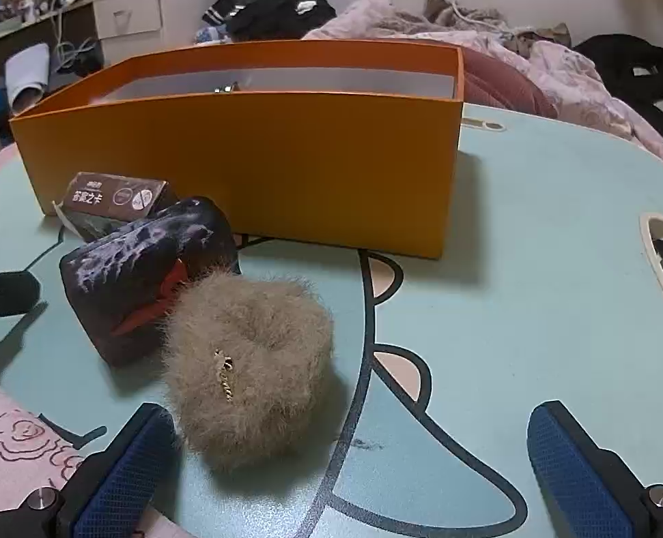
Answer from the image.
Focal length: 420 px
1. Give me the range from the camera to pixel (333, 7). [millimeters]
1210
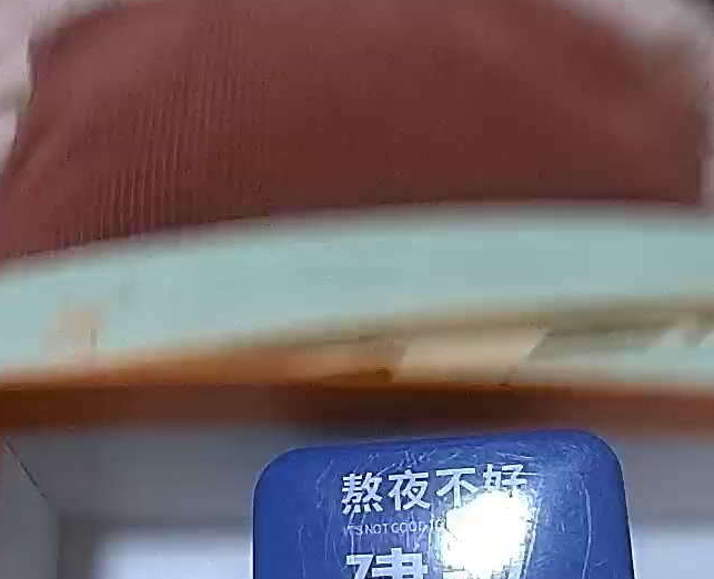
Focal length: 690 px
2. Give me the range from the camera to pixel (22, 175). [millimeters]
273
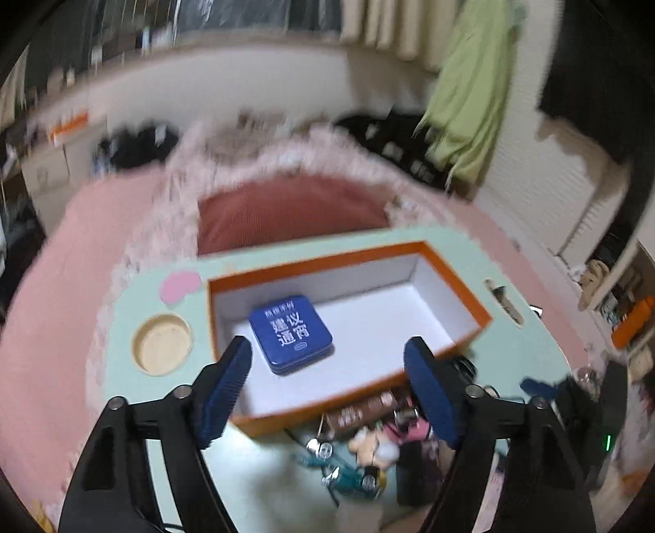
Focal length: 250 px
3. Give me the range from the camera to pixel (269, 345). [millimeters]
216
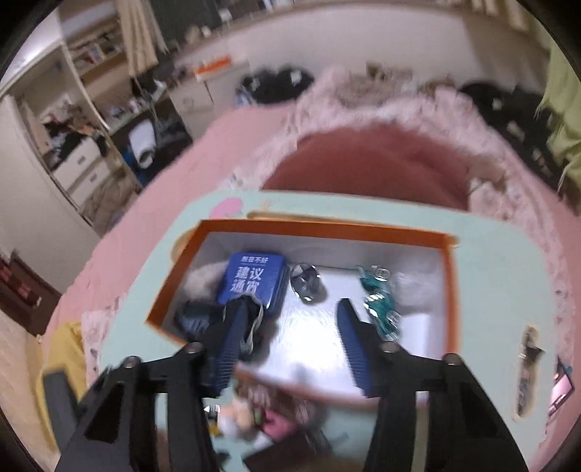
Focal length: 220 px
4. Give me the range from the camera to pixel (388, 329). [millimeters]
161
